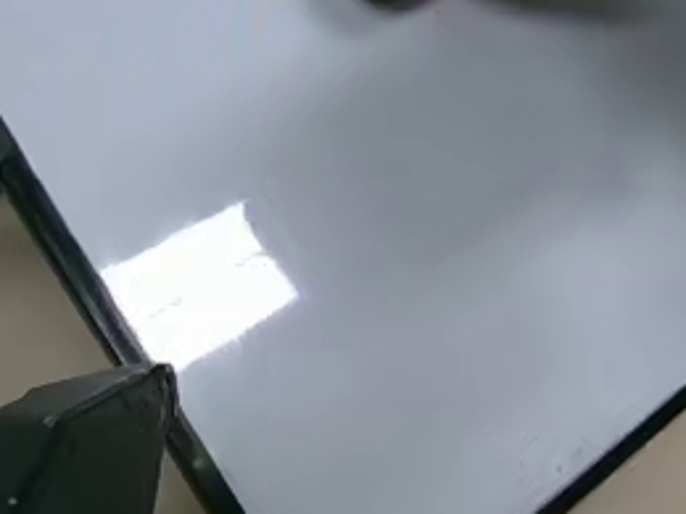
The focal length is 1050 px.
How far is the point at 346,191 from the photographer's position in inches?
8.21

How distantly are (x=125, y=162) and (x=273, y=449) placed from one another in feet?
0.191

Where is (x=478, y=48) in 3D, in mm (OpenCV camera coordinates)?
(30, -46, 233)

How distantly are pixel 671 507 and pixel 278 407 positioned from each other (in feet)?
0.288

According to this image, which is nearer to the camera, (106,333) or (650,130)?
(106,333)

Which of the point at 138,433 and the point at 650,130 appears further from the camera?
the point at 650,130

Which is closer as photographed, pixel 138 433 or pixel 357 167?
pixel 138 433

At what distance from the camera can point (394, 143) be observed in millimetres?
216

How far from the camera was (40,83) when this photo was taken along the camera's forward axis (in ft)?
0.628

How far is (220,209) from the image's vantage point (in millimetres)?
197

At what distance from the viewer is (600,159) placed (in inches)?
9.33

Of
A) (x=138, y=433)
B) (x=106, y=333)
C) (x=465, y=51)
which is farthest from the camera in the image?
(x=465, y=51)

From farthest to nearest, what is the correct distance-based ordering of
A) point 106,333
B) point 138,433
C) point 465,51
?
point 465,51
point 106,333
point 138,433

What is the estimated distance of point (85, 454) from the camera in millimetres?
81

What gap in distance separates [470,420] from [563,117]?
0.252 ft

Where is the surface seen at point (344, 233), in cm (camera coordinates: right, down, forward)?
(0.0, -0.4, 20.5)

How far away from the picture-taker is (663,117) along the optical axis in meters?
0.249

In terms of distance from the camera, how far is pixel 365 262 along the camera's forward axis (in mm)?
205

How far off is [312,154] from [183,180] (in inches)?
1.06

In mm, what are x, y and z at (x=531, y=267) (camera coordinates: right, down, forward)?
(40, 2, 220)

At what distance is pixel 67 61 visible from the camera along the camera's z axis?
0.195 metres

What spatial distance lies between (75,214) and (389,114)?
0.068 meters
